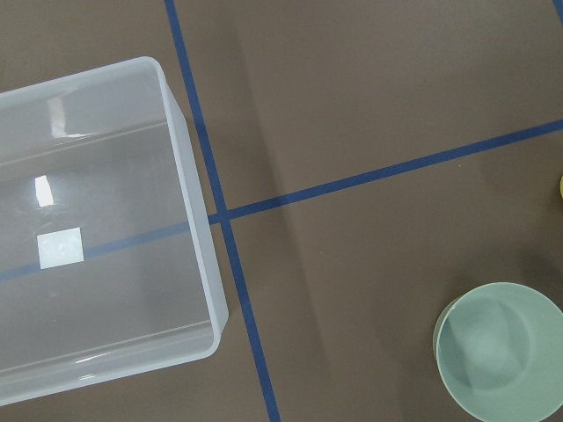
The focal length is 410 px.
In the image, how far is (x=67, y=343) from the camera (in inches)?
15.84

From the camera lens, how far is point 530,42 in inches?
16.69

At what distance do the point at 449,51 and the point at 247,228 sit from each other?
27.8cm

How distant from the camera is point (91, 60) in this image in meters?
0.44

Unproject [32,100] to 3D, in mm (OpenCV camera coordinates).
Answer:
(-210, -95, 344)

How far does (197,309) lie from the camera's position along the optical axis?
0.40 metres

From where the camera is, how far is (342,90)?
42.4 cm

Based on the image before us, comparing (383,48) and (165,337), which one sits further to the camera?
(383,48)

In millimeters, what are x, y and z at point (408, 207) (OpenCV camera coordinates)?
(126, -6, 407)

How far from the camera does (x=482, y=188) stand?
407 millimetres

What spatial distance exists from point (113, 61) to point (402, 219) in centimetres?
34.5

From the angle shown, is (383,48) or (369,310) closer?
(369,310)

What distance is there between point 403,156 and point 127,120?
0.28 meters

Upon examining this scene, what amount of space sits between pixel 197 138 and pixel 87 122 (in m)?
0.11

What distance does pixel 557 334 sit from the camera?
1.193 ft

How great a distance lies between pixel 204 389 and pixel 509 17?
0.49 metres

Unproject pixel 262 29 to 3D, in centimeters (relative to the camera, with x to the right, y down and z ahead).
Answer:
(-2.1, -19.6, 43.6)

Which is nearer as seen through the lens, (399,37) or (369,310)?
(369,310)

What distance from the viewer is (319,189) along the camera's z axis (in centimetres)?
41.3

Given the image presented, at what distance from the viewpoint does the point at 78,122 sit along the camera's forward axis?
401 mm

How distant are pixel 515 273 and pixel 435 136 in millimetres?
155
